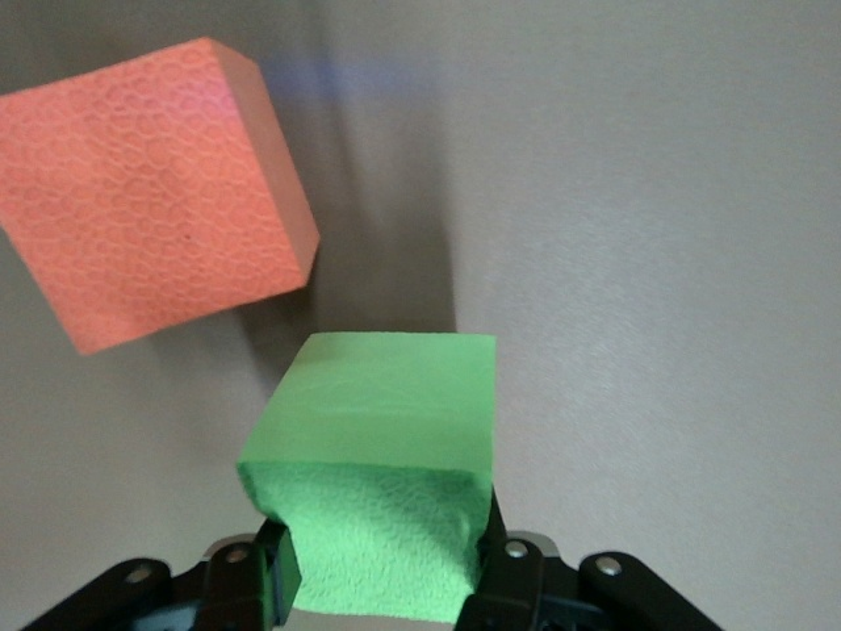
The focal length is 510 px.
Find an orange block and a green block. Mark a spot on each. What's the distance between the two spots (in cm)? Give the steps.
Orange block: pixel (145, 192), depth ≈ 11.7 cm
Green block: pixel (380, 460), depth ≈ 10.9 cm
Gap across the image ≈ 8.1 cm
Depth gap = 11.7 − 10.9 = 0.8 cm
Straight-line distance = √(gap across the image² + depth gap²) = √(8.1² + 0.8²) = 8.1 cm
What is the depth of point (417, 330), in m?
0.201
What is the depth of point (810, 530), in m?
0.233
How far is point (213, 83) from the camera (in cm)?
11.1
